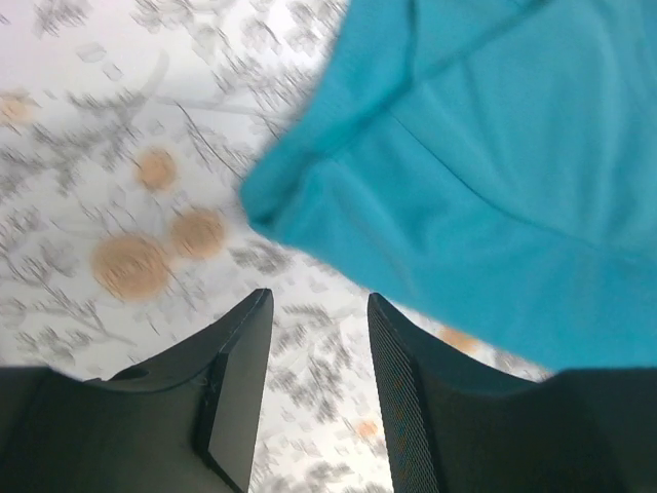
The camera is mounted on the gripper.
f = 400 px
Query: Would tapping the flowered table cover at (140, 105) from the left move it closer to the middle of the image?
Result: yes
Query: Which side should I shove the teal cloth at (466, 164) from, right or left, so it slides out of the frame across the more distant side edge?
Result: right
